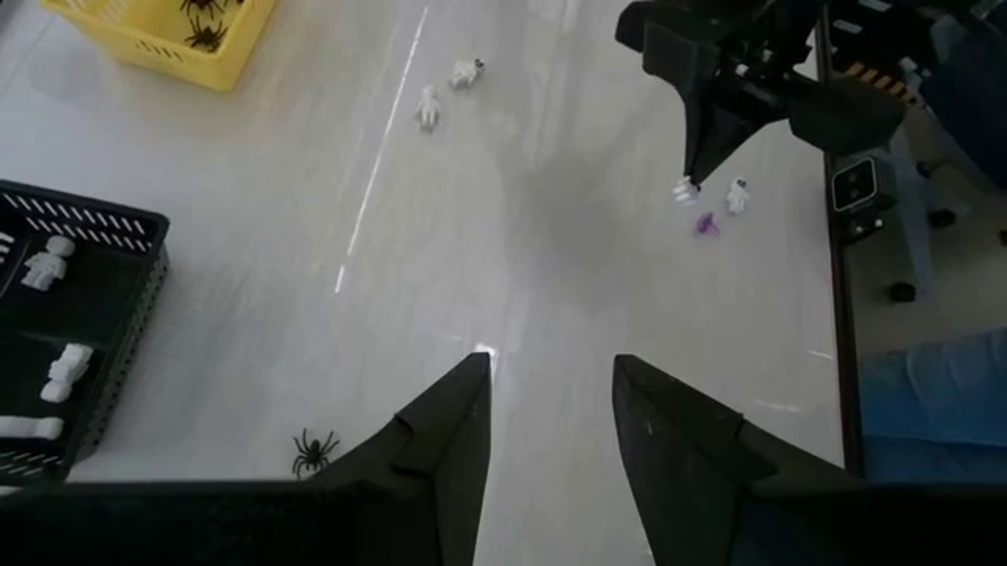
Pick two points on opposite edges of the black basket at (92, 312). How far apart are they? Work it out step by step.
Physical size ≈ 14.5 cm
Edge pixels: (84, 198), (84, 456)
Apparent size = 456 − 198 = 258 px
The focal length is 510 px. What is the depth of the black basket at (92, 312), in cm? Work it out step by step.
Distance = focal length × physical size ÷ apparent size = 510 × 14.5 ÷ 258 = 28.7 cm
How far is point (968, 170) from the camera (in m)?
1.259
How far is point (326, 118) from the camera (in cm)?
40.2
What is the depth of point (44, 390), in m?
0.294
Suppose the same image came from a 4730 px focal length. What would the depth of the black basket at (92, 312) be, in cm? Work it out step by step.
Distance = focal length × physical size ÷ apparent size = 4730 × 14.5 ÷ 258 = 265.8 cm
